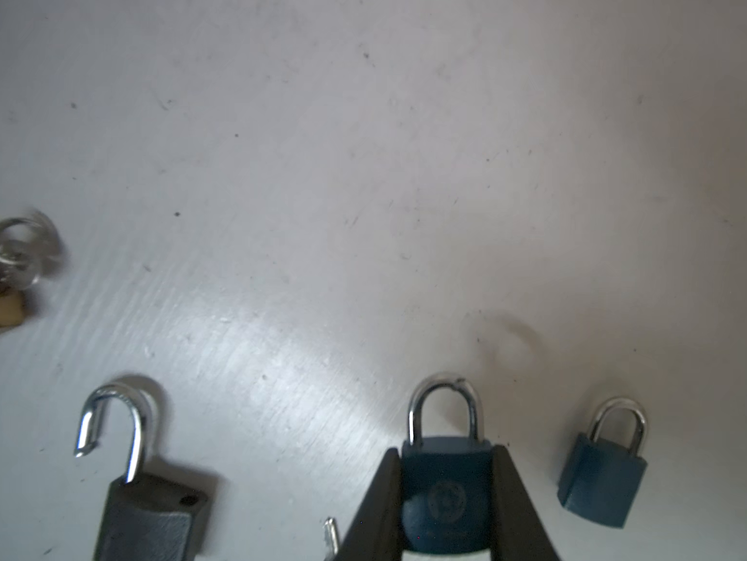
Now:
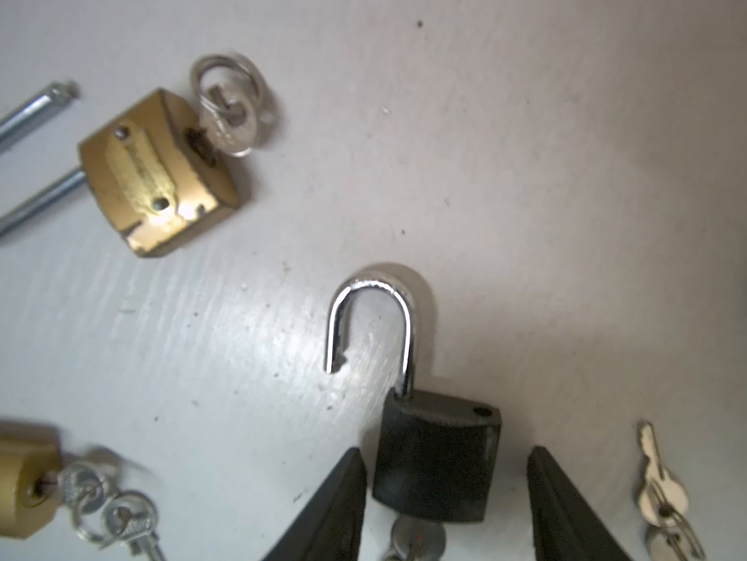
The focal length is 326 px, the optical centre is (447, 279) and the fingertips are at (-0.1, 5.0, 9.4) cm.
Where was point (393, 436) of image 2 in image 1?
[111, 515]
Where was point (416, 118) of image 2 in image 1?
[169, 276]
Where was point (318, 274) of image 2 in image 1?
[84, 376]
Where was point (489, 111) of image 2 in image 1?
[223, 279]
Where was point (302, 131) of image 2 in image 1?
[83, 273]
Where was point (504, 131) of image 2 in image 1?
[233, 294]
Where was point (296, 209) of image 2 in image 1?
[72, 327]
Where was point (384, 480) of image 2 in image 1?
[101, 550]
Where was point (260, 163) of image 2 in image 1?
[47, 289]
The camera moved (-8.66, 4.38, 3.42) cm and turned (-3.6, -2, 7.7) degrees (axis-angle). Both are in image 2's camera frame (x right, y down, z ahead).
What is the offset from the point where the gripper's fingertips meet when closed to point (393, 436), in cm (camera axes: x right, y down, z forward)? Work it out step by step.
In image 1: (111, 515)
Lens distortion: small
Without the rotation = (111, 515) rotated by (3.6, 2, -7.7) degrees = (178, 517)
Shift in x = 178 - 393 = -215 px
Pixels from centre = 178 - 447 = -269 px
Depth = (focal length · move right - pixels from centre · move ahead) / shift = (326 · (-8.66) - (-269) · 3.42) / (-215) = (-2823.16 - (-919.98)) / (-215) = -1903.18 / (-215) = 8.9 cm
Right of the camera ≈ -1.5 cm
Down from the camera ≈ 4.0 cm
Offset = (right, down, depth) - fingertips = (-1.5, 4.0, 8.9) - (-0.1, 5.0, 9.4) = (-1.4, -1.0, -0.5) cm
Would closing now pinch that exact spot? maybe
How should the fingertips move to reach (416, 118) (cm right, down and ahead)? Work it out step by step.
In image 1: (169, 276)
Lens distortion: small
Without the rotation = (169, 276) rotated by (3.6, 2, -7.7) degrees = (189, 291)
Shift in x = 189 - 416 = -227 px
Pixels from centre = 189 - 447 = -258 px
Depth = (focal length · move right - pixels from centre · move ahead) / shift = (326 · (-8.66) - (-258) · 3.42) / (-227) = (-2823.16 - (-882.36)) / (-227) = -1940.8 / (-227) = 8.5 cm
Right of the camera ≈ -0.8 cm
Down from the camera ≈ -4.0 cm
Offset = (right, down, depth) - fingertips = (-0.8, -4.0, 8.5) - (-0.1, 5.0, 9.4) = (-0.7, -9.0, -0.9) cm
Would closing now pinch that exact spot? no
